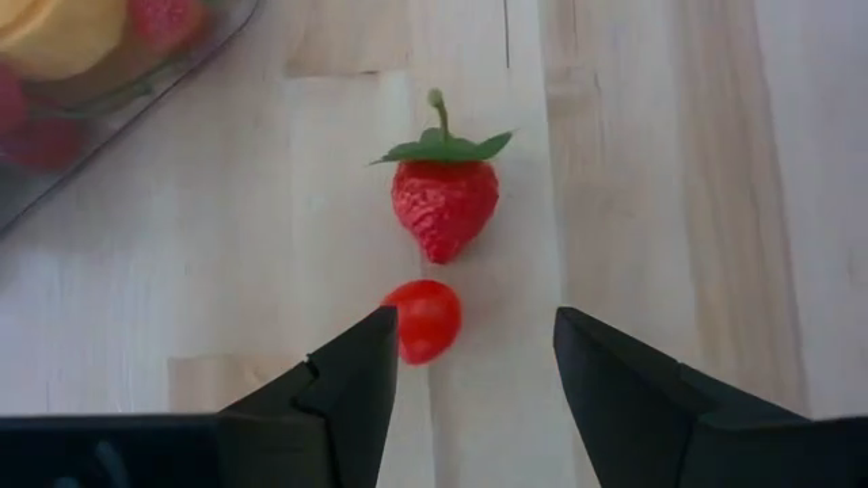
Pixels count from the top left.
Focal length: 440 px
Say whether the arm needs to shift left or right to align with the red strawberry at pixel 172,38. Should be left.
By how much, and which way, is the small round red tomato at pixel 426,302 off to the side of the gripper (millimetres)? 14 mm left to line up with the small round red tomato at pixel 426,302.
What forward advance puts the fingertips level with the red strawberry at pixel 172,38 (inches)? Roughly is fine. Around 2 in to go.
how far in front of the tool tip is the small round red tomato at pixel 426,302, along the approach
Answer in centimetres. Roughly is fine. I'd say 2 cm.
